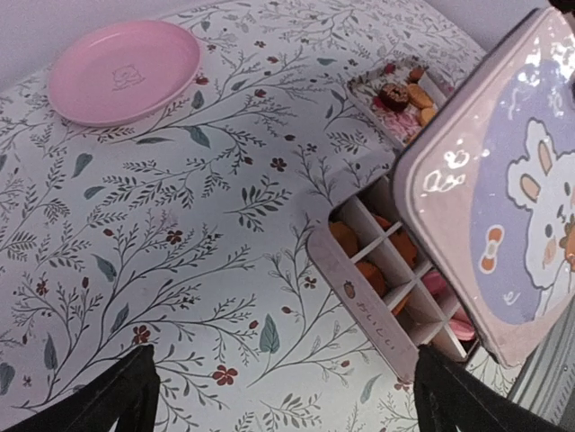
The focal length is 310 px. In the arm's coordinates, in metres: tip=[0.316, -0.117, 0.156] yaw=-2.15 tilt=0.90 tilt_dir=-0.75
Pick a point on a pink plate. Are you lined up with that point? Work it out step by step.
Pink plate: pixel (127, 69)
Where the gripper would land if it went straight down: (247, 354)
Gap right in the picture ≈ -0.172 m
Gap up in the picture ≈ 0.309 m
Picture right, in the arm's axes = (cos(yaw), sin(yaw)) = (cos(-2.15), sin(-2.15)) = (-0.547, -0.837)
Picture up, in the arm's axes = (-sin(yaw), cos(yaw)) = (0.837, -0.547)
Move = gap right * picture right + gap up * picture up = -0.172 * (-0.547, -0.837) + 0.309 * (0.837, -0.547) = (0.353, -0.025) m
Goal = tip + move = (0.316, -0.117) + (0.353, -0.025) = (0.669, -0.142) m
Distance to move = sqrt(0.353^2 + (-0.025)^2) = 0.354 m
Lined up (within 0.02 m)? 0.354 >= 0.02, so no
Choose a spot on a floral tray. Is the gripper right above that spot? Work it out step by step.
Floral tray: pixel (400, 126)
Where the gripper would land if it went straight down: (247, 354)
Gap right in the picture ≈ 0.188 m
Gap up in the picture ≈ 0.268 m
Picture right, in the arm's axes = (cos(yaw), sin(yaw)) = (cos(-2.15), sin(-2.15)) = (-0.547, -0.837)
Picture up, in the arm's axes = (-sin(yaw), cos(yaw)) = (0.837, -0.547)
Move = gap right * picture right + gap up * picture up = 0.188 * (-0.547, -0.837) + 0.268 * (0.837, -0.547) = (0.121, -0.304) m
Goal = tip + move = (0.316, -0.117) + (0.121, -0.304) = (0.437, -0.421) m
Distance to move = sqrt(0.121^2 + (-0.304)^2) = 0.327 m
Lined up (within 0.02 m)? 0.327 >= 0.02, so no
